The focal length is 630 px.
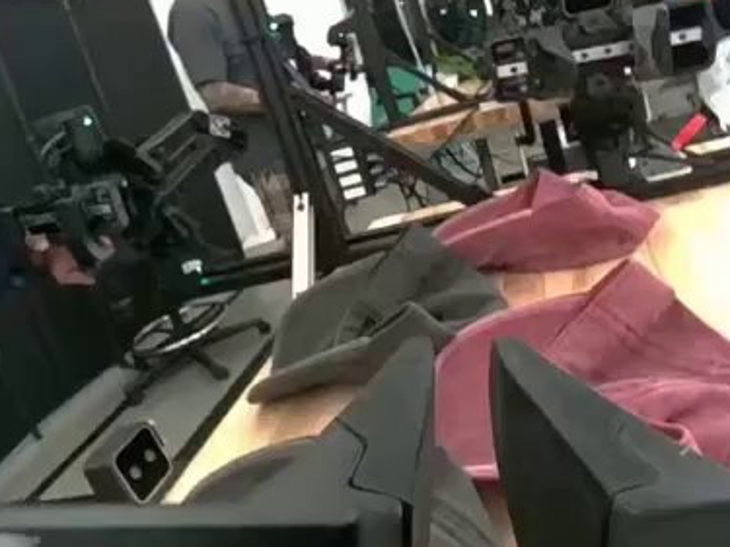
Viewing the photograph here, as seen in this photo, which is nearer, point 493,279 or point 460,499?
point 460,499

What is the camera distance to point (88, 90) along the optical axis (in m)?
3.175

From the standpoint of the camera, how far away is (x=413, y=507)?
61 millimetres

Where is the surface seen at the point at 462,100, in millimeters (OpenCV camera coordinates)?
(297, -526, 1901)

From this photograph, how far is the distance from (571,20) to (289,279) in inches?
18.97

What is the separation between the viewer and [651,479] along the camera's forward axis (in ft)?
0.195

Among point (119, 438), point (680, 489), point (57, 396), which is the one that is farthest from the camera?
point (57, 396)

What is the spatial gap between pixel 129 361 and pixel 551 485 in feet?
10.809

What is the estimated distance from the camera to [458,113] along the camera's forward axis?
1782 mm

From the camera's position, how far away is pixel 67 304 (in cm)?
294.1

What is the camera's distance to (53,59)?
3.041m

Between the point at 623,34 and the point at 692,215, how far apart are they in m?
0.209

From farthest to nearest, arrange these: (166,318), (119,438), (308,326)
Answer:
(166,318), (308,326), (119,438)

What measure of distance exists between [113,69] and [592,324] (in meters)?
3.424

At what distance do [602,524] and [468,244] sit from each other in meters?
0.559

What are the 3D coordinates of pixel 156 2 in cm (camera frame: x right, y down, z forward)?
(-118.0, -154.4, 367.5)

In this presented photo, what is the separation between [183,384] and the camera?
2.822m

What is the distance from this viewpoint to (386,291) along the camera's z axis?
1.845ft

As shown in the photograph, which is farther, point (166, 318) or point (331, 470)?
point (166, 318)

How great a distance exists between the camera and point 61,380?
9.428ft

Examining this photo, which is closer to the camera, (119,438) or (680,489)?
(680,489)

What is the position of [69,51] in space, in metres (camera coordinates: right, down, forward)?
(-1.409, -1.064, 3.116)

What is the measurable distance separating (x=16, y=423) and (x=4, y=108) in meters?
1.319
